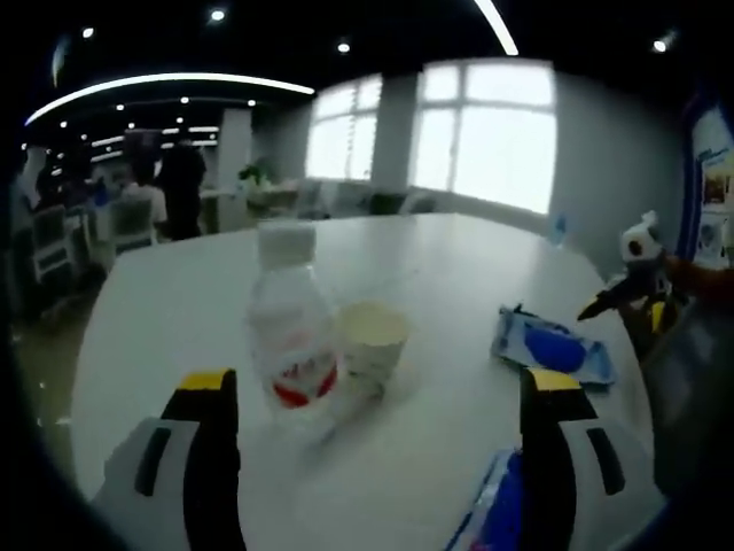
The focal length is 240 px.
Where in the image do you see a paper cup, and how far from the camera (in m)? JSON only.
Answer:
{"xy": [373, 339], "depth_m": 0.196}

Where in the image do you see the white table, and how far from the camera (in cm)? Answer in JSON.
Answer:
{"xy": [459, 264], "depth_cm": 65.8}

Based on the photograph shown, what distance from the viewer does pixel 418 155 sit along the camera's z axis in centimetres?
279.5

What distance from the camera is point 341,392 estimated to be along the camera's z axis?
22.2 cm

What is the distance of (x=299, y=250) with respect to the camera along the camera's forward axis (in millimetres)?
121

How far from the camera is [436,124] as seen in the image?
252.1 cm

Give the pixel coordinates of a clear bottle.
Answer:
(293, 333)

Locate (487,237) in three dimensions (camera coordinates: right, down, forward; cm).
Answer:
(56.8, -16.3, 114.9)

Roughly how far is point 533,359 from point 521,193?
2.382 metres

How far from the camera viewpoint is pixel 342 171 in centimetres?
370.4

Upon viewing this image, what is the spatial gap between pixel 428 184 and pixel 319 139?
242.7 centimetres

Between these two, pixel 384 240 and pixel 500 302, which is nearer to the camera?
pixel 500 302

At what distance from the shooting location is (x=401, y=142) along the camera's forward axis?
2.865m

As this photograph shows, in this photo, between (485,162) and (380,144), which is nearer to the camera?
(485,162)

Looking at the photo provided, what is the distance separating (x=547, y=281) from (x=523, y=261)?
7.67 inches

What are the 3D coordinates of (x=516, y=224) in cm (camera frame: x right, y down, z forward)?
(143.1, -45.6, 217.3)

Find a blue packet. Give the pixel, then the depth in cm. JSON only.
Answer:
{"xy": [551, 347], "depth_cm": 27.4}

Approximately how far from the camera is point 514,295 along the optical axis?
491 millimetres

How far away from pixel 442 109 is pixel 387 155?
3.259 ft

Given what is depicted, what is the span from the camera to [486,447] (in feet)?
0.528

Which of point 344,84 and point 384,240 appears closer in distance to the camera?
point 384,240
